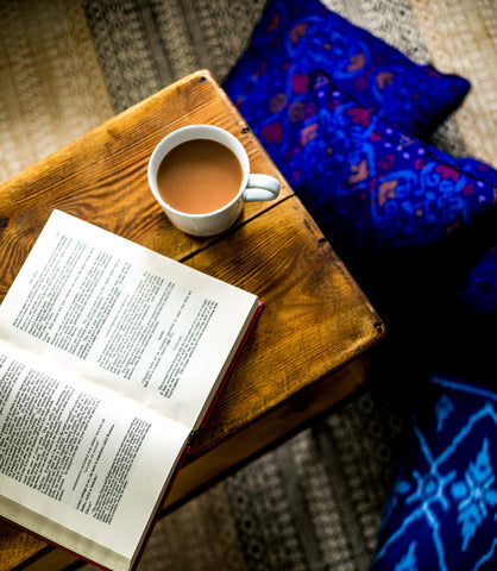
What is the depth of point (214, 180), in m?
0.581
